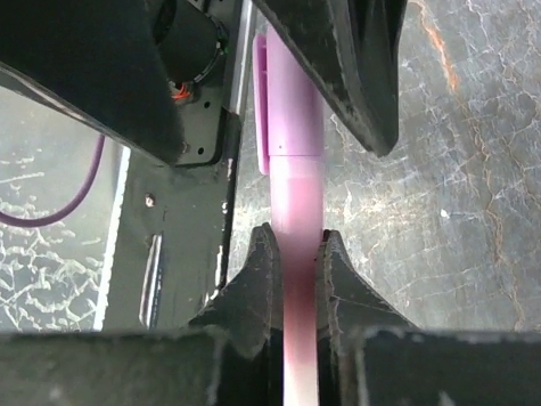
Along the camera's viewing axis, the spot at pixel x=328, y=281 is 10.0 cm out.
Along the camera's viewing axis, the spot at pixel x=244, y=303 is 8.9 cm out.
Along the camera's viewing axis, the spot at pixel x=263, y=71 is 13.5 cm out.
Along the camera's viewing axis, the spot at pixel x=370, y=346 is 3.5 cm out.
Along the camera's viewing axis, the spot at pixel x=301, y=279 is 10.2 cm out.
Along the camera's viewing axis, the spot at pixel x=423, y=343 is 3.4 cm out.
